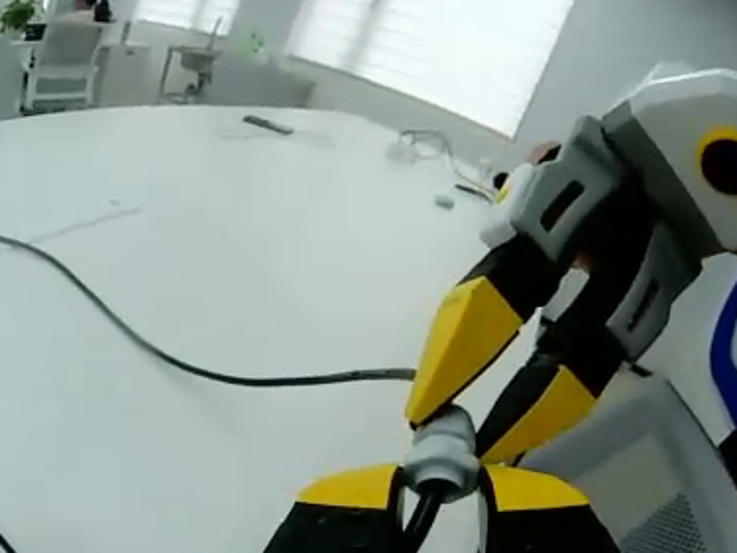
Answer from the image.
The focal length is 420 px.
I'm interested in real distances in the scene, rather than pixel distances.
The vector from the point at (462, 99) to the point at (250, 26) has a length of 1.88m.
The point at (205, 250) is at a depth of 0.52m.
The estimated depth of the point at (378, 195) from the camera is 0.98m.
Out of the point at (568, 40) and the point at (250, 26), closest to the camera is the point at (568, 40).
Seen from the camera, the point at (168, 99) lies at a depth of 2.86m.
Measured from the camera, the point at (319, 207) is 0.78m away.
